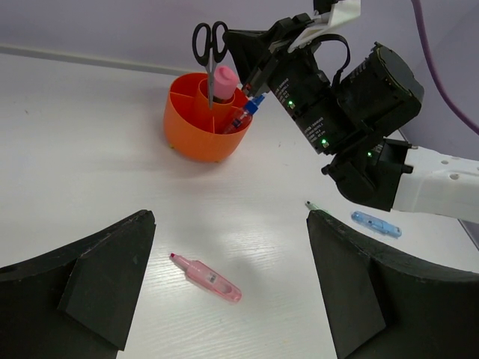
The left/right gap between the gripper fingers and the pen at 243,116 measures 0.010 metres right.
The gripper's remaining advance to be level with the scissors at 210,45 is 0.304 metres.
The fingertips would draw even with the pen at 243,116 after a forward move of 0.315 metres.
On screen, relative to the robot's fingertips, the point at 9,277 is lower.
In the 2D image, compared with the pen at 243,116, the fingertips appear lower.
